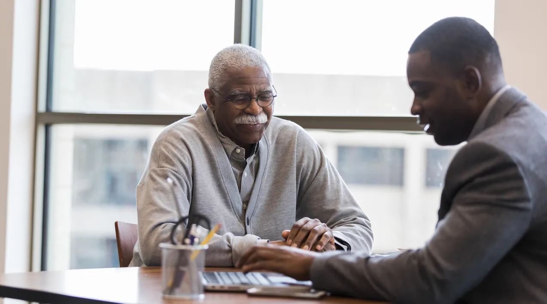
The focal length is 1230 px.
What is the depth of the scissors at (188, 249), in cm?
224.0
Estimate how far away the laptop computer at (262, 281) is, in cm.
239.5
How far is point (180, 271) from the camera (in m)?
2.24
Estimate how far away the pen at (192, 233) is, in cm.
234.2
